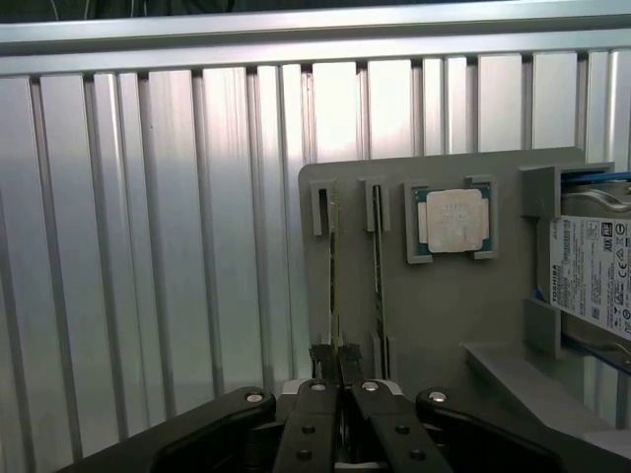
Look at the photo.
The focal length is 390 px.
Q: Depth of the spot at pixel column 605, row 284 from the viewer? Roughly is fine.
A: 8 in
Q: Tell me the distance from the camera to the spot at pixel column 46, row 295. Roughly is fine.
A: 12 in
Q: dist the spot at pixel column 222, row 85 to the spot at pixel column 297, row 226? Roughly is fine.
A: 5 in
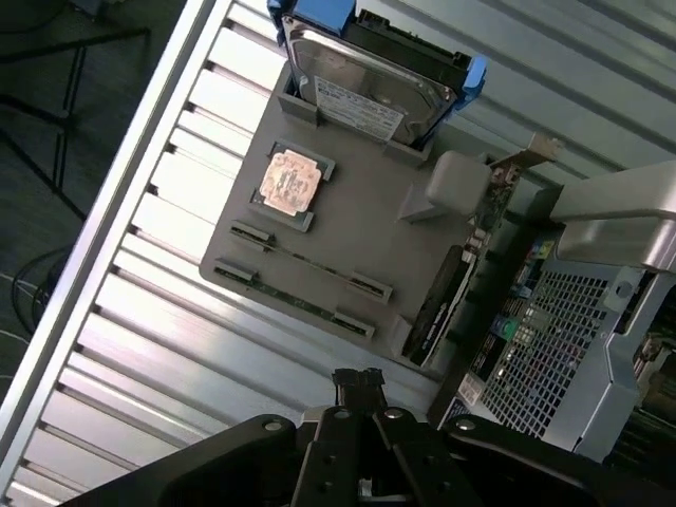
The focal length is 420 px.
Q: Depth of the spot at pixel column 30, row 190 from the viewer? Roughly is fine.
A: 47 in
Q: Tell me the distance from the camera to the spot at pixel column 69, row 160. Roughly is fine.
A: 46 in
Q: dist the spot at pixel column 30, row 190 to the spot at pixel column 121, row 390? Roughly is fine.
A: 44 in
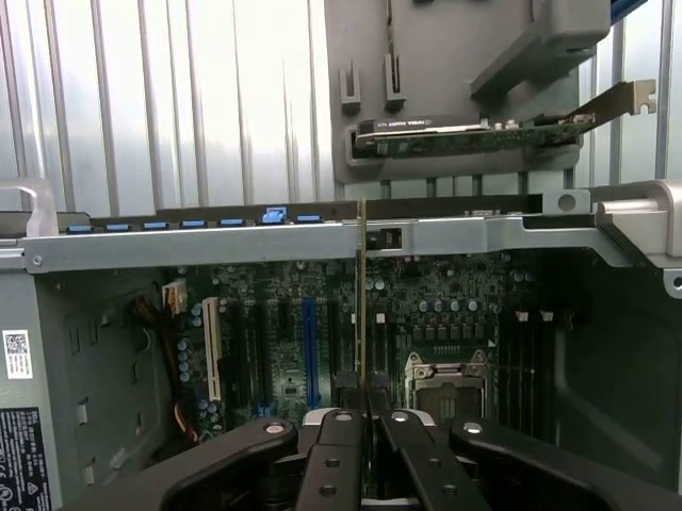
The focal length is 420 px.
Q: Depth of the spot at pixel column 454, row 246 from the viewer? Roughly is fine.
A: 8 in
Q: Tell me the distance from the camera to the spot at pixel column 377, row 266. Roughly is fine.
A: 14 in
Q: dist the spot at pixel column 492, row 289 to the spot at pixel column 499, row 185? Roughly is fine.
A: 4 in
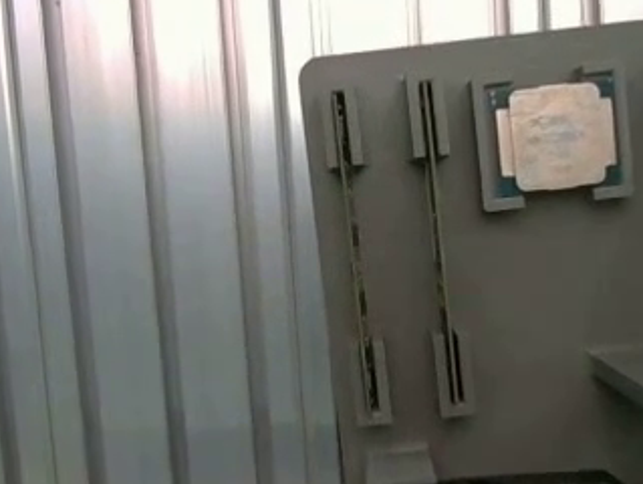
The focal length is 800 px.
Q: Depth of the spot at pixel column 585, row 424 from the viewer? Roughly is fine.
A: 14 in
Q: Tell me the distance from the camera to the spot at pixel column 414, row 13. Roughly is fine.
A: 14 in
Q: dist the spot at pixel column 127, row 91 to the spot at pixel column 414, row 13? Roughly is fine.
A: 5 in
